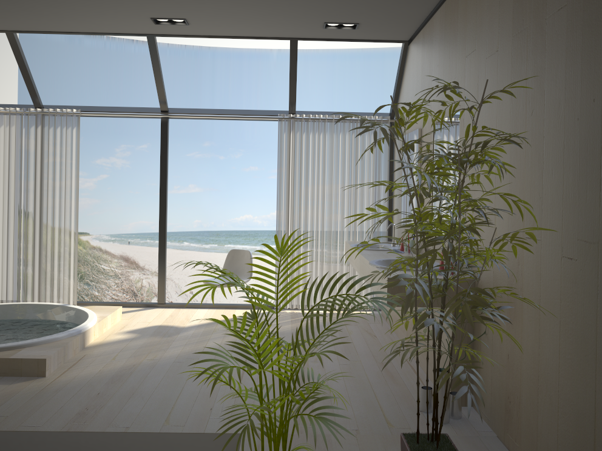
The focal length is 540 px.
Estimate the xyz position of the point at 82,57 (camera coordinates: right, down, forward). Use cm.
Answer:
(-598, -461, 1446)

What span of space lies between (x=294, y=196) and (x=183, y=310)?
5.52 ft

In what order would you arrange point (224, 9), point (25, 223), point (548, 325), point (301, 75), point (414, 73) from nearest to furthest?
point (548, 325) < point (224, 9) < point (414, 73) < point (25, 223) < point (301, 75)

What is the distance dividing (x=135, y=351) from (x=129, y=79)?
492 inches

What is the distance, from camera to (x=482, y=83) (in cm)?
315

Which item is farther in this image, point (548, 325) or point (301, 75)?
point (301, 75)

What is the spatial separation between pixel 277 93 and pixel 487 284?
13.6m

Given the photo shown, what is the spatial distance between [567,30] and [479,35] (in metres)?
1.07

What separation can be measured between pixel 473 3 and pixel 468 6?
0.11 meters

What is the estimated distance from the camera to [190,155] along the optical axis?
15.8 meters

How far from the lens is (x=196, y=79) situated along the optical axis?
15644mm

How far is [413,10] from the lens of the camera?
13.8 feet

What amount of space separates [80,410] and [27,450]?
0.34 meters

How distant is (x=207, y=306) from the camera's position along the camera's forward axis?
19.2 feet

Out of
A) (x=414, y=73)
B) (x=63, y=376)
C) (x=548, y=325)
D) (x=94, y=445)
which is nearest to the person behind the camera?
(x=548, y=325)

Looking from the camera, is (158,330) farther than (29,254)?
No

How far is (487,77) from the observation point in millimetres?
3075

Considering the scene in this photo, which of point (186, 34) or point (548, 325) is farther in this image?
point (186, 34)

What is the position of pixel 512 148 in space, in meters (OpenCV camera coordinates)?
(1.08, -0.39, 2.73)

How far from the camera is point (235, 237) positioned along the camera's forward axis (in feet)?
52.9

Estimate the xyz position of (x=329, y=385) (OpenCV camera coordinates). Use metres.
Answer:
(0.19, 1.06, 3.63)

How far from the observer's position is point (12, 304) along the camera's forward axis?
5.16m

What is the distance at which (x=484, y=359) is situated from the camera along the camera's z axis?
10.2 feet
